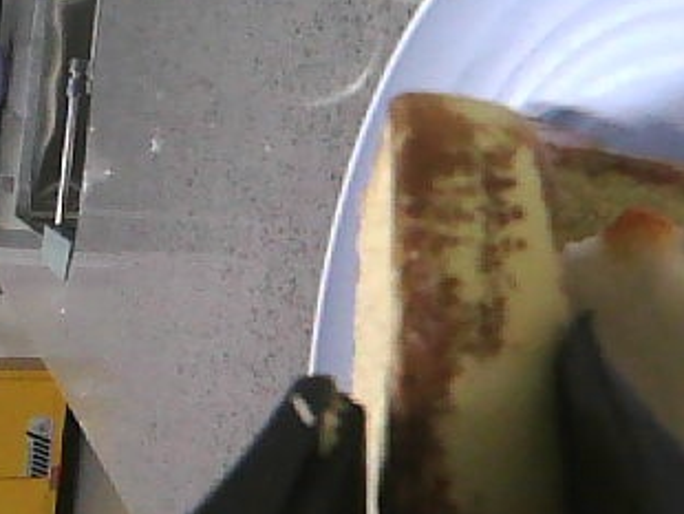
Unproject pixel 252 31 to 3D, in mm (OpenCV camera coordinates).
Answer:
(-38, -96, 463)

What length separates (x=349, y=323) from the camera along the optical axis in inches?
11.23

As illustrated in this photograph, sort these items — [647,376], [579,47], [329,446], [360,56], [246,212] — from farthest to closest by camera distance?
[246,212] → [360,56] → [579,47] → [647,376] → [329,446]

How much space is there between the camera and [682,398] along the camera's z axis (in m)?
0.129

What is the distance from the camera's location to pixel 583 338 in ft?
0.362

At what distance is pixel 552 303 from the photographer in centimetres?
11.0

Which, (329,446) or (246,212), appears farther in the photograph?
(246,212)

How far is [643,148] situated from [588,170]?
0.128ft

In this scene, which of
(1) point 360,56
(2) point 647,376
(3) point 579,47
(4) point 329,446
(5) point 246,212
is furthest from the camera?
(5) point 246,212

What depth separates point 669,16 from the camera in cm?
18.7

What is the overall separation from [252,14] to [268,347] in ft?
0.488

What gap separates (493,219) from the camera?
0.372ft

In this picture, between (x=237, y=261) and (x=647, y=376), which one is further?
(x=237, y=261)

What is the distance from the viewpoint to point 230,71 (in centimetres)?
48.8

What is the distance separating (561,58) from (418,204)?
0.116 metres

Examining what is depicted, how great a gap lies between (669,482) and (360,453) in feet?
0.101

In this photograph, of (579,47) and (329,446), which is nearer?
(329,446)

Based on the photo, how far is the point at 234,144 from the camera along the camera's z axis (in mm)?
473

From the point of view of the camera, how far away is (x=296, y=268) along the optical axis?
385mm

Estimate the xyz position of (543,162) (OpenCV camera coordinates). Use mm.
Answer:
(23, -11, 121)

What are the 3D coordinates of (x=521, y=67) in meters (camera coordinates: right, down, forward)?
(0.038, -0.041, 0.228)

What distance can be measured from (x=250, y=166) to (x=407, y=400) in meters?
0.353

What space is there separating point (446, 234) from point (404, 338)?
1.3 centimetres
